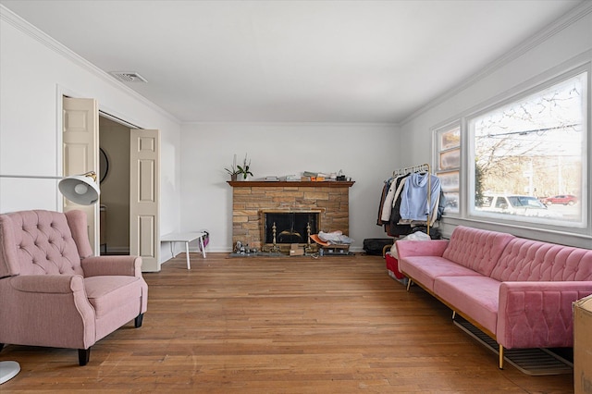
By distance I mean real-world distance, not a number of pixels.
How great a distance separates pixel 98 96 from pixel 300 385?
147 inches

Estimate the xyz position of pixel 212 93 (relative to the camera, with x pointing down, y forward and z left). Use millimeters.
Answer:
(-1449, 4586, 1176)

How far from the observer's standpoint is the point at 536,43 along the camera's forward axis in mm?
2898

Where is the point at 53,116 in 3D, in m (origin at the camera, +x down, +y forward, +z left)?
(-0.75, 3.05, 2.27)

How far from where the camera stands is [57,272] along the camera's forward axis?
2535 millimetres

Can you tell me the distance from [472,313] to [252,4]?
2835 millimetres

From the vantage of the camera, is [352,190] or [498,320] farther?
[352,190]

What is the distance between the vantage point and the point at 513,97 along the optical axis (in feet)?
10.7

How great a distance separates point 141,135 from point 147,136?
3.1 inches

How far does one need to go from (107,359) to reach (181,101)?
3.77 metres

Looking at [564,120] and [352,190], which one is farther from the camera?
[352,190]

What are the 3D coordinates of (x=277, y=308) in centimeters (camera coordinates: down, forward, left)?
(112, 329, 19)

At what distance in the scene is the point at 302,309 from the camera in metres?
3.26

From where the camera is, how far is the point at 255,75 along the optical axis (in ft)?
12.7

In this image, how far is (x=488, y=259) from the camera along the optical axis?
315 cm

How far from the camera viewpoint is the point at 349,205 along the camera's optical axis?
21.4 feet

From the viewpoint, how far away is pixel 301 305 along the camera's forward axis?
337 cm

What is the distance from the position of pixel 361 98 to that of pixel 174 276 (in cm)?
370

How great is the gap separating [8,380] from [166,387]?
0.99 meters

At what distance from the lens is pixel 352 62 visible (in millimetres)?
3484

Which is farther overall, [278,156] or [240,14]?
[278,156]

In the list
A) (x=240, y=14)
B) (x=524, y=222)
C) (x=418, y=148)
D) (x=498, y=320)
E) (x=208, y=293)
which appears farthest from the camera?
(x=418, y=148)

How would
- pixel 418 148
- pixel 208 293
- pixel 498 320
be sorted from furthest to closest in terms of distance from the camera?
1. pixel 418 148
2. pixel 208 293
3. pixel 498 320
